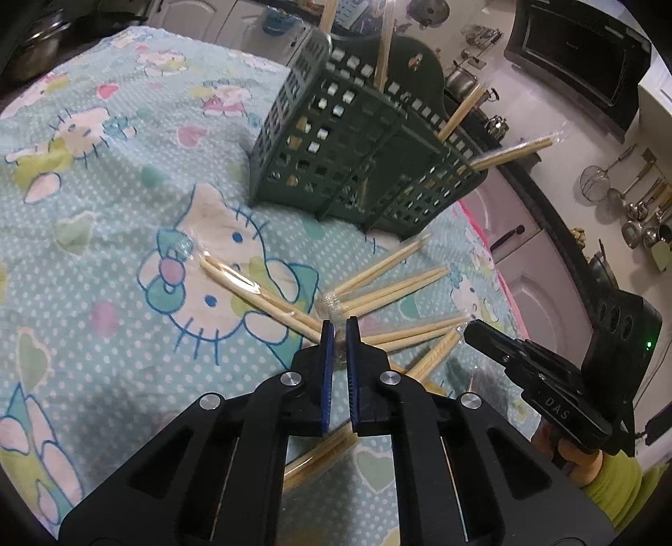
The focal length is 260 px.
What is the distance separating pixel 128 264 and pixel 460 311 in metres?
0.286

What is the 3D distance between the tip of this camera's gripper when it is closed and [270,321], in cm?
3.5

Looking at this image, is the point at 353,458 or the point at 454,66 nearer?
the point at 353,458

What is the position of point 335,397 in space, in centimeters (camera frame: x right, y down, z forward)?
(0.0, 6.9, 12.5)

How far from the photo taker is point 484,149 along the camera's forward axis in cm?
56.7

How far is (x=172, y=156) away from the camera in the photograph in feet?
0.485

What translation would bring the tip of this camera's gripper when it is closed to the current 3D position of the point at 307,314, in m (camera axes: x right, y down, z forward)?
(-0.016, -0.009, 0.015)

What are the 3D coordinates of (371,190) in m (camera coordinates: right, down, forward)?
(0.028, -0.062, 0.198)

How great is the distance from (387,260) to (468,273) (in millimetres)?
178

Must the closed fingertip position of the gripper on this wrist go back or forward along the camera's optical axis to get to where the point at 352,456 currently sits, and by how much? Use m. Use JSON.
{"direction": "back", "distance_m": 0.020}

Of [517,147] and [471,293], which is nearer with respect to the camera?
[517,147]

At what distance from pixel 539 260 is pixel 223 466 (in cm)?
62.6

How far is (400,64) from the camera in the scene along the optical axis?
157mm

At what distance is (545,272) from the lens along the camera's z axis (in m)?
0.429

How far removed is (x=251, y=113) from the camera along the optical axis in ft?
0.773

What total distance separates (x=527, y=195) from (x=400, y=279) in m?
0.494

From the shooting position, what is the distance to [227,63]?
0.289m

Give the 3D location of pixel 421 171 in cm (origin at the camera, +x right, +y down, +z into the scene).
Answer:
(6.6, -7.4, 18.2)

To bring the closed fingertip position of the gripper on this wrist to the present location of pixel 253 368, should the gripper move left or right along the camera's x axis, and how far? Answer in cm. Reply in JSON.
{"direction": "left", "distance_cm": 3.9}

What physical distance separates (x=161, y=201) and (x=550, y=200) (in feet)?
4.149

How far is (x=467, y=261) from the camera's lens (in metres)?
0.336

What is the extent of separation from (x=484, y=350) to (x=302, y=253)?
5.86 inches

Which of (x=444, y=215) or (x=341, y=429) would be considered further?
(x=444, y=215)

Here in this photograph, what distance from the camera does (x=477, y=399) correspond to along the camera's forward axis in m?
0.064

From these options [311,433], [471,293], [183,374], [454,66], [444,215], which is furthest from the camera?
[454,66]

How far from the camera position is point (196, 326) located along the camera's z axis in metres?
0.107

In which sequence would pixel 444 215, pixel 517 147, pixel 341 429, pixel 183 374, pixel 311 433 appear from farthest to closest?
pixel 444 215 → pixel 517 147 → pixel 341 429 → pixel 183 374 → pixel 311 433
